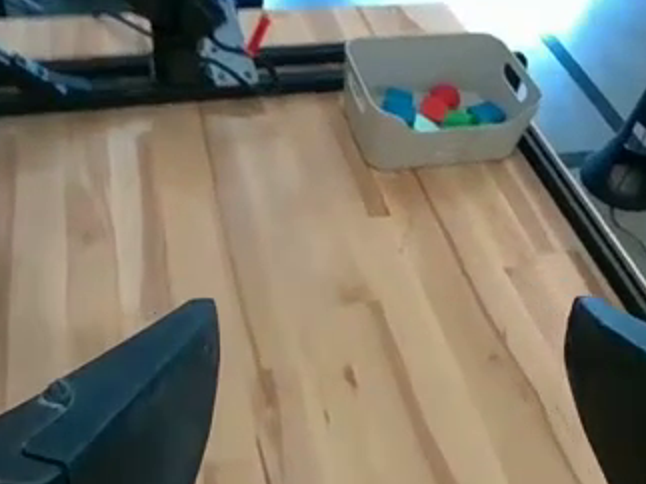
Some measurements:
Input: Work out how far the point at (237, 99) is from the camera's viewpoint. I need it in centimetres. Number only.
Output: 75.0
Input: Say the depth of the point at (381, 181). I need it in centimetres. Number only.
Output: 68.8
Input: Depth of the point at (405, 41) minus depth of the point at (357, 279) (centimetres)? Number only.
Output: 12.4
Input: Report the depth value at the point at (47, 115). I need it in centimetres. Number only.
Output: 70.1
Input: How far is the point at (379, 45) from me, looking through this camera (centimetres)? Number only.
Output: 71.8
Input: What's the as-the-crow-flies distance from the point at (405, 41) to the point at (379, 45) (centimetres)? Number only.
Output: 3.2
Input: Report the depth value at the point at (569, 433). I need it in centimetres. Number only.
Output: 52.0
Input: If you measured straight from the point at (381, 181) to the point at (357, 279) with a ruler, what would you get (centimetres)? Number only.
Output: 13.5
